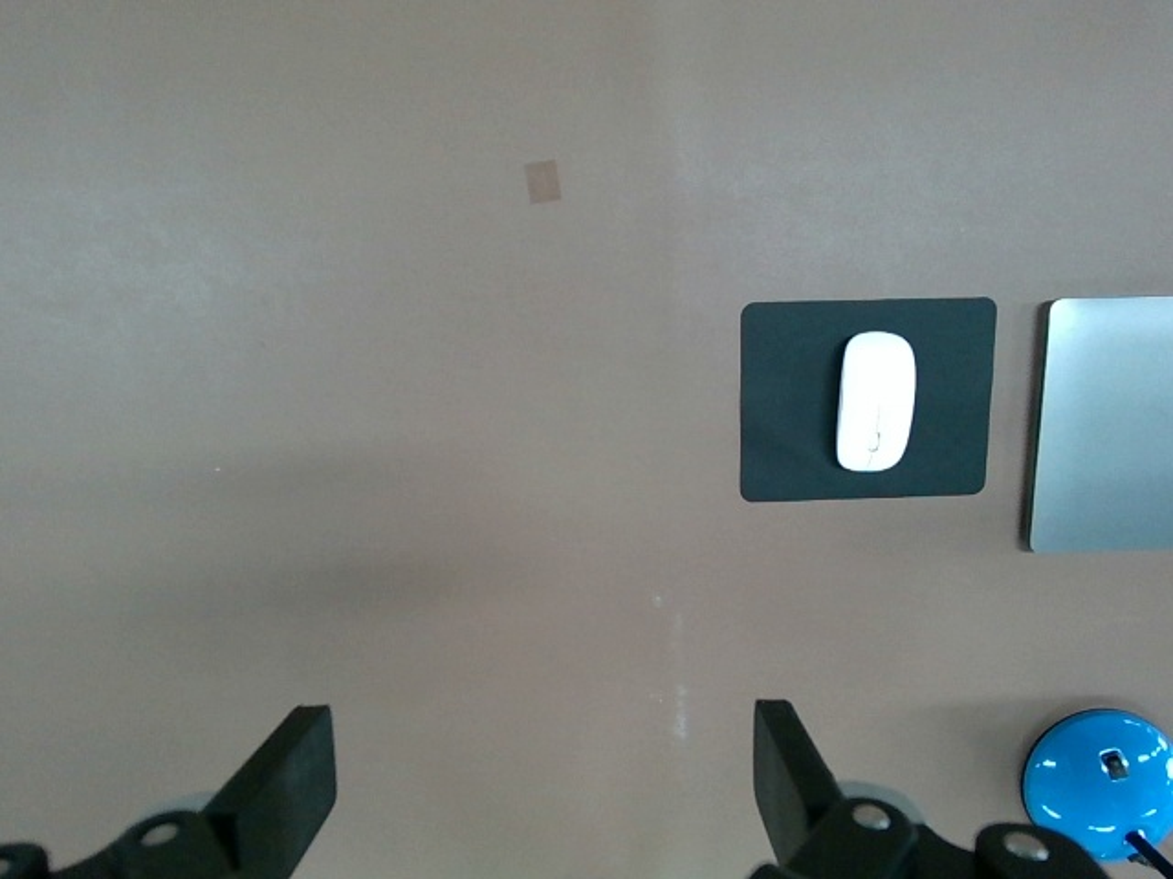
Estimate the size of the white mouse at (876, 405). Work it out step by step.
True size ≈ 11.1 cm
Edges: (871, 470), (882, 332)
Apparent size = √((882 − 871)² + (470 − 332)²) = 138 px
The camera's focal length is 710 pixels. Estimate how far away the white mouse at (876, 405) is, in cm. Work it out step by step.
Distance from the camera = focal length × true size / apparent size = 710 × 11.1 / 138 = 57.1 cm
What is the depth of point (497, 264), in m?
0.552
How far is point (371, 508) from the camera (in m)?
0.582
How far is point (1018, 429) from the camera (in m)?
0.584
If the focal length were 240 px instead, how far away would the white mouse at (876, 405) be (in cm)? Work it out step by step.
Distance from the camera = focal length × true size / apparent size = 240 × 11.1 / 138 = 19.3 cm
